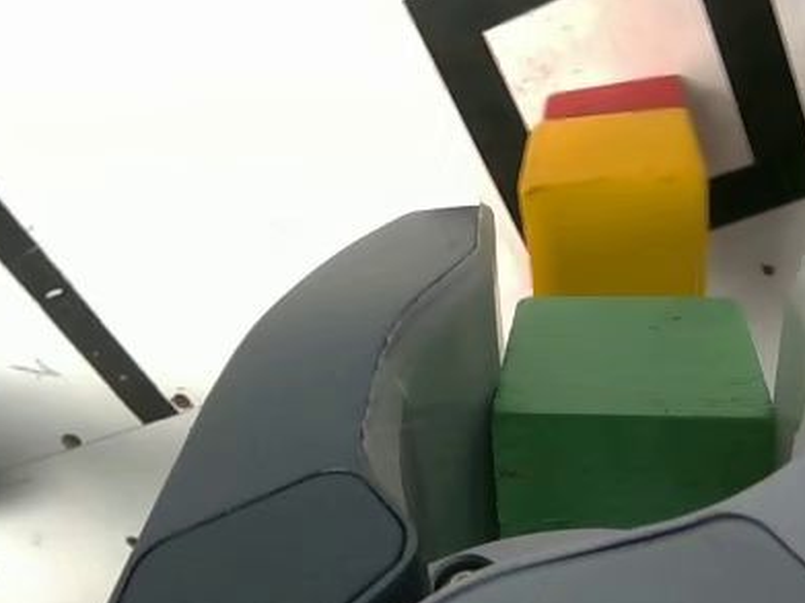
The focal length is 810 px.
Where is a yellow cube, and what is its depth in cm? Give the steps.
Position in the image: (614, 206)
Edges: (521, 202), (707, 202)
Apparent span = 707 - 521 = 186 px
Actual span ≈ 4.1 cm
Depth = focal length · actual span / apparent span = 810 · 4.1 / 186 = 17.9 cm
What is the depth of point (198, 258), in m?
0.295
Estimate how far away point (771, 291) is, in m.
0.275
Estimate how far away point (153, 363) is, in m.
0.325
